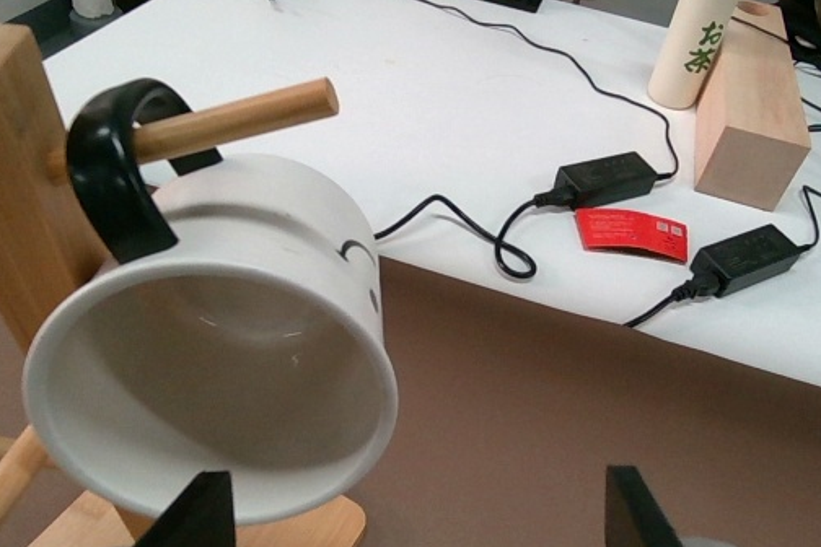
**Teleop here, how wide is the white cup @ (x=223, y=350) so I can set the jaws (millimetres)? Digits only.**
116

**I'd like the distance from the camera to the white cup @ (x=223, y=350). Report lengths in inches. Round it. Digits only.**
9

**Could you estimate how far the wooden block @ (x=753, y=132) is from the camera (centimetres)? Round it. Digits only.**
68

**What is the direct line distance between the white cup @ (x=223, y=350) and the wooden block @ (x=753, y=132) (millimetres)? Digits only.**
625

